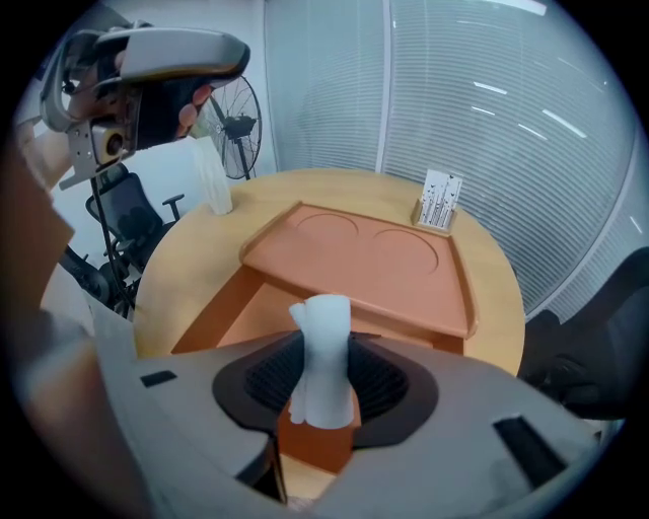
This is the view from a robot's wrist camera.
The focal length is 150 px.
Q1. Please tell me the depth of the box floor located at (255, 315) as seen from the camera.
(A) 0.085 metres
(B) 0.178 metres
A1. B

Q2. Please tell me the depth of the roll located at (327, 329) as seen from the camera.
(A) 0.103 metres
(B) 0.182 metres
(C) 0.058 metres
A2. A

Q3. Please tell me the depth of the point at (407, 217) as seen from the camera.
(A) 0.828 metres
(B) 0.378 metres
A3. B

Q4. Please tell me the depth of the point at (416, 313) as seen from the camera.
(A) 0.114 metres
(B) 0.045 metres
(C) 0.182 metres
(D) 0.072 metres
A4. A

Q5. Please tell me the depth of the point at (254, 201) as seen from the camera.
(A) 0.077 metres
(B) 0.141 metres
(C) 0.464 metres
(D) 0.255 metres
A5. C

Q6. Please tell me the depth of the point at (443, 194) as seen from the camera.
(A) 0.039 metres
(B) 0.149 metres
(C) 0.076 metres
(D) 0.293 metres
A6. D

